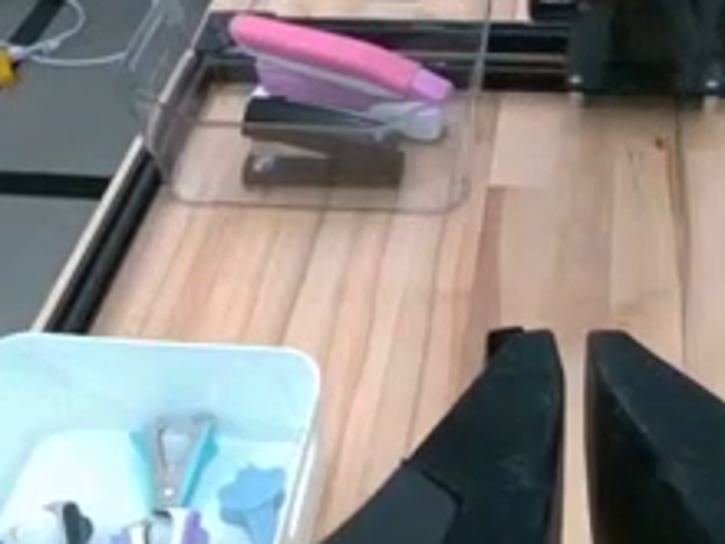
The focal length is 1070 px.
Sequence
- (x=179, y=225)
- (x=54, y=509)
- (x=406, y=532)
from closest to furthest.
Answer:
(x=406, y=532), (x=54, y=509), (x=179, y=225)

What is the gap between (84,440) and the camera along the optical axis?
661 millimetres

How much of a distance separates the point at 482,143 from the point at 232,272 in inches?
8.65

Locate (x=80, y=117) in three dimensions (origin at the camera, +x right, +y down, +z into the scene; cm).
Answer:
(-60.6, -34.1, 238.8)

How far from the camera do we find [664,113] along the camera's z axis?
0.824 meters

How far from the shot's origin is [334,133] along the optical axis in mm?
800

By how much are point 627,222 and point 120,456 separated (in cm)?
37.0

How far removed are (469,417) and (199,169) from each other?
0.772 meters

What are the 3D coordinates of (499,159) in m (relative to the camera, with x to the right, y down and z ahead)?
(0.106, -0.086, 0.807)

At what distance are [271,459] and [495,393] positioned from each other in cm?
54.6

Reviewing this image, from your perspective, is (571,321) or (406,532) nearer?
(406,532)

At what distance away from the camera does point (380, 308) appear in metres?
0.717

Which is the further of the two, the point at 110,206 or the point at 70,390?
the point at 110,206

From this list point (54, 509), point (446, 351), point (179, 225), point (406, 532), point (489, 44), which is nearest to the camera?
point (406, 532)

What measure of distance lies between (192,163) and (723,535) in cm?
80.1

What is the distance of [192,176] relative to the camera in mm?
832

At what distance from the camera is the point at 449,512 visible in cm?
6.9

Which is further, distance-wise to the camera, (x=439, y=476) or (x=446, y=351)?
(x=446, y=351)

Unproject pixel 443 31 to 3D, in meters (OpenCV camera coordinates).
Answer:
(0.071, -0.208, 0.911)

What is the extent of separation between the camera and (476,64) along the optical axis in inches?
33.92

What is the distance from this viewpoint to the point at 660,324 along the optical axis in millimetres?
675

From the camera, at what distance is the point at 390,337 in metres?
0.698

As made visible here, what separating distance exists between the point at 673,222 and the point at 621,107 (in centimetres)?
13.9
